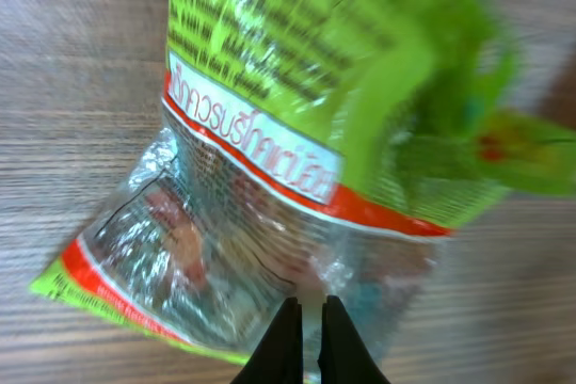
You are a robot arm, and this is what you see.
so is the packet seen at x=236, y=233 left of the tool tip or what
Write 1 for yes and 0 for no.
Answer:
1
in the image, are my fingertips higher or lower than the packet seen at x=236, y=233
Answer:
lower
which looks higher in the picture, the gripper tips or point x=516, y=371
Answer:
the gripper tips
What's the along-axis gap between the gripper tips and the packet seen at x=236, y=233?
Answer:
3.0 centimeters
